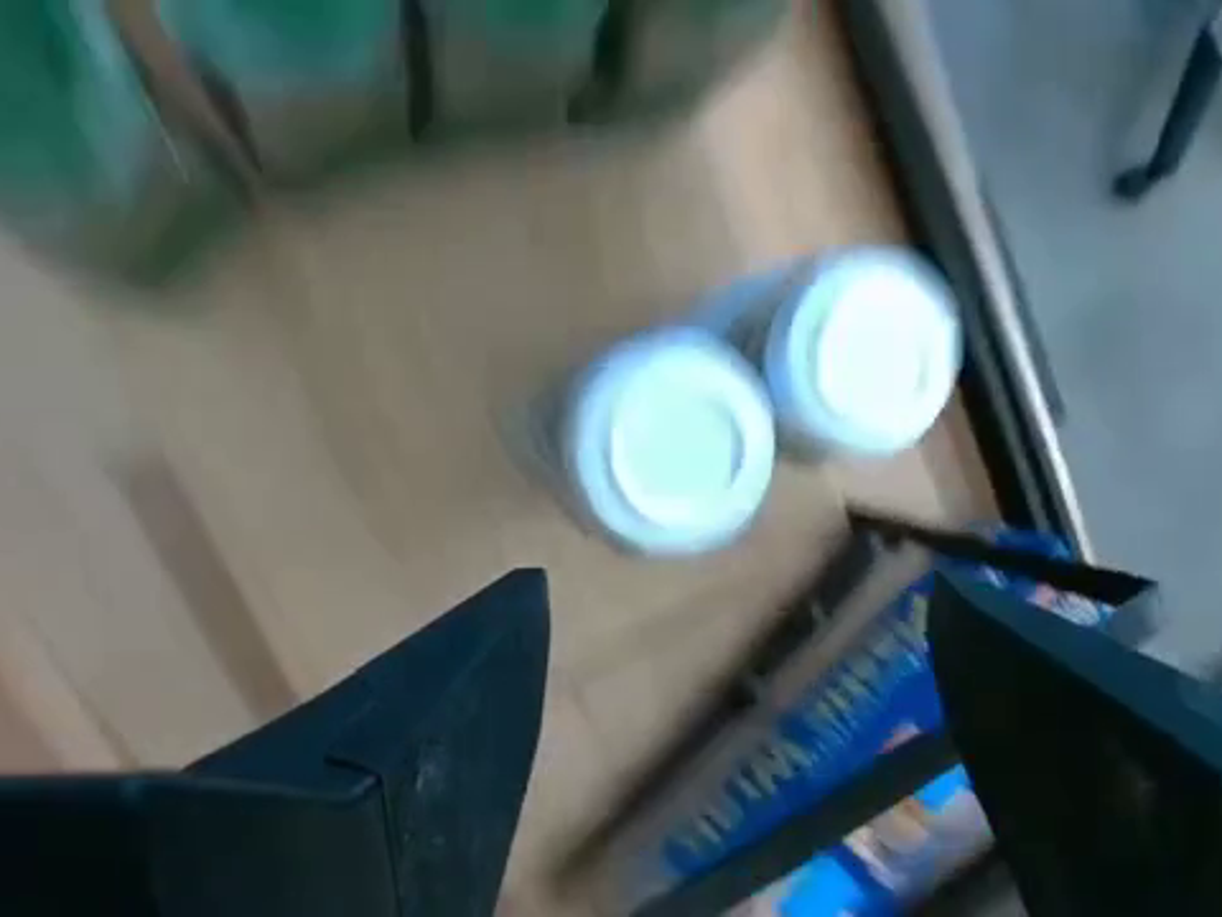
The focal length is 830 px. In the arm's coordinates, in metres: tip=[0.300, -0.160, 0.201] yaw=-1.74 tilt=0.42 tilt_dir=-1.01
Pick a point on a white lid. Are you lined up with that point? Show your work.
White lid: pixel (668, 421)
Going straight down, the gripper lands at: (615, 522)
Offset right in the picture ~ 0.012 m
Offset up in the picture ~ 0.020 m
Picture right, in the arm's axes = (cos(yaw), sin(yaw)) = (cos(-1.74), sin(-1.74)) = (-0.168, -0.986)
Picture up, in the arm's axes = (-sin(yaw), cos(yaw)) = (0.986, -0.168)
Move = offset right * picture right + offset up * picture up = 0.012 * (-0.168, -0.986) + 0.020 * (0.986, -0.168) = (0.018, -0.015) m
Goal = tip + move = (0.300, -0.160) + (0.018, -0.015) = (0.318, -0.175) m
Distance to move = sqrt(0.018**2 + (-0.015)**2) = 0.023 m
Lined up (within 0.02 m)? 0.023 >= 0.02, so no
